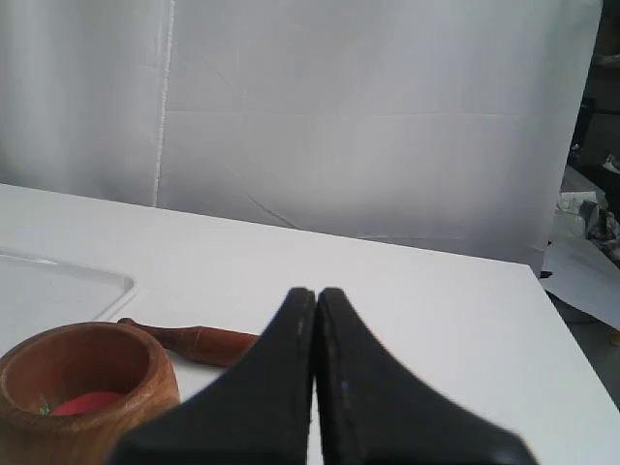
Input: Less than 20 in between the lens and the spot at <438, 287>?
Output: No
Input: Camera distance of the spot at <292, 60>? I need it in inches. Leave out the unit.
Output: 30.4
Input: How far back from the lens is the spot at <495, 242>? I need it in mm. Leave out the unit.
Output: 815
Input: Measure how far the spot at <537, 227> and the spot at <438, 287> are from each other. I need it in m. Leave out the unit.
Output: 0.279
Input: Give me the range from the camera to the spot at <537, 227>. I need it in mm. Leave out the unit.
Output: 796
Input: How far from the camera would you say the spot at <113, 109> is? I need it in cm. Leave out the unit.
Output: 81.3
